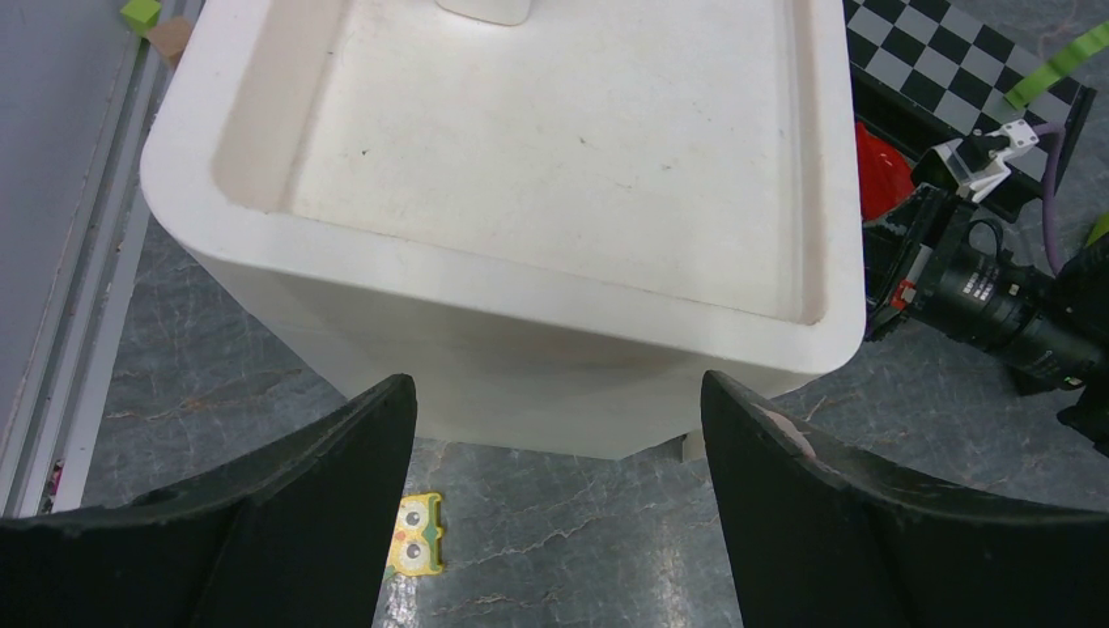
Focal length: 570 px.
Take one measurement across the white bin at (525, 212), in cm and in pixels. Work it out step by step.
True size ≈ 19.1 cm
Opposite edges: (166, 228), (858, 228)
Size in pixels = 858 - 166 = 692 px
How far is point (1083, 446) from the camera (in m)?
0.445
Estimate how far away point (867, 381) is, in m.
0.439
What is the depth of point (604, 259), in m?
0.176
